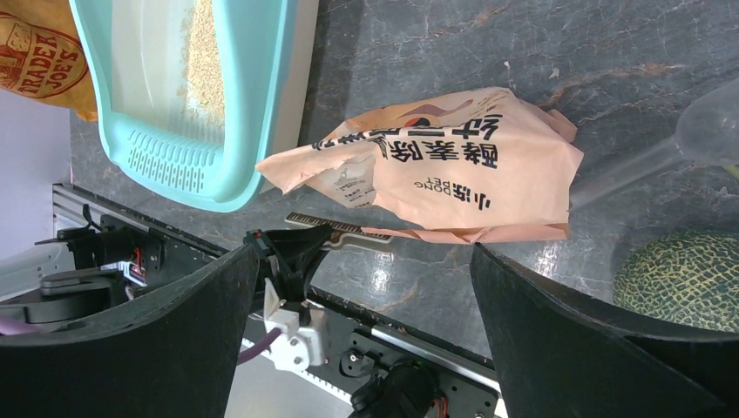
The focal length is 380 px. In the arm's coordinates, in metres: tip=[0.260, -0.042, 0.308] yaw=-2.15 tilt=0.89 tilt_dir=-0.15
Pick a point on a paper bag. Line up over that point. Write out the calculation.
Paper bag: at (463, 160)
Going straight down, the gripper lands at: (457, 214)
Gap right in the image ≈ 0.009 m
Gap up in the image ≈ 0.039 m
Image right, in the arm's axes = (cos(yaw), sin(yaw)) = (cos(-2.15), sin(-2.15)) = (-0.547, -0.837)
Image up, in the arm's axes = (-sin(yaw), cos(yaw)) = (0.837, -0.547)
Move = gap right · image right + gap up · image up = 0.009 · (-0.547, -0.837) + 0.039 · (0.837, -0.547) = (0.028, -0.029) m
Target = tip + move = (0.260, -0.042) + (0.028, -0.029) = (0.288, -0.071) m
Length of the move = √(0.028² + (-0.029)²) = 0.040 m
Already lined up (within 0.02 m)? 0.040 ≥ 0.02, so no
